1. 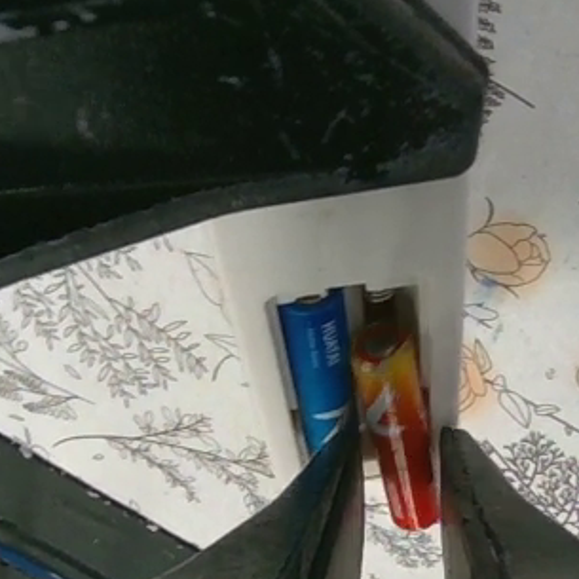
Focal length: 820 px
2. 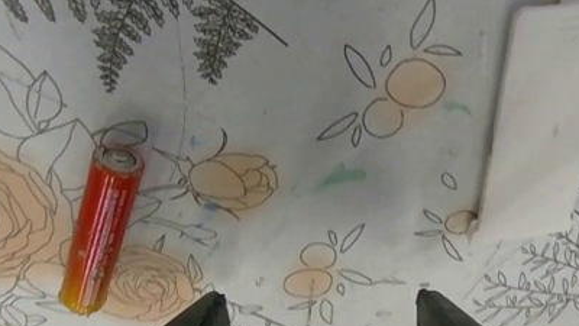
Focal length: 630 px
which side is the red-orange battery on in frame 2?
Left.
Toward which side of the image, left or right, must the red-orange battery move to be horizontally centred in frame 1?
Left.
